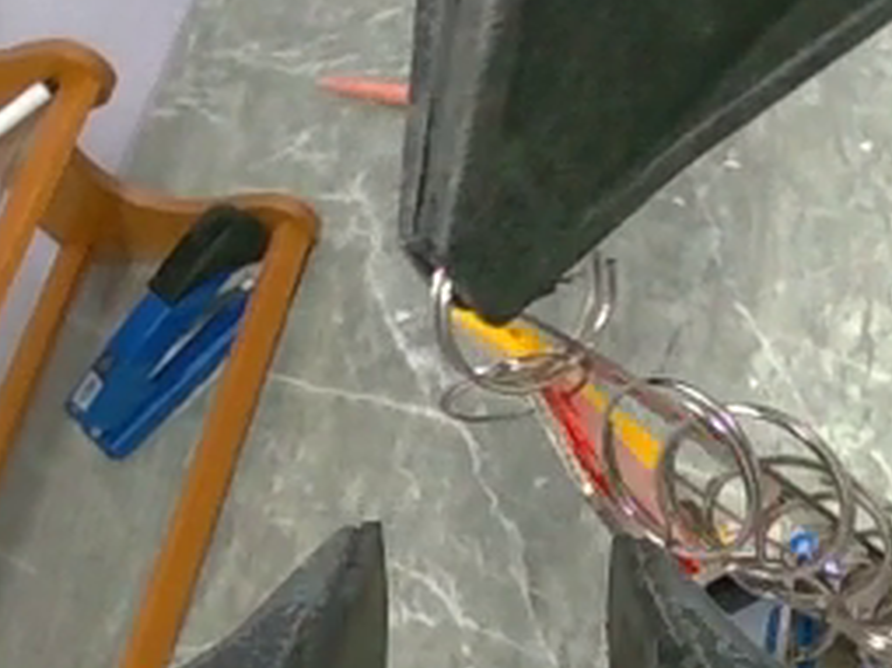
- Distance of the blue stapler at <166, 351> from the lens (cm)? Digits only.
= 74.8
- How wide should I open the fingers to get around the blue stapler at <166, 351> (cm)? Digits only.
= 5.5
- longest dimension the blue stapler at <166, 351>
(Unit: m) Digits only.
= 0.151
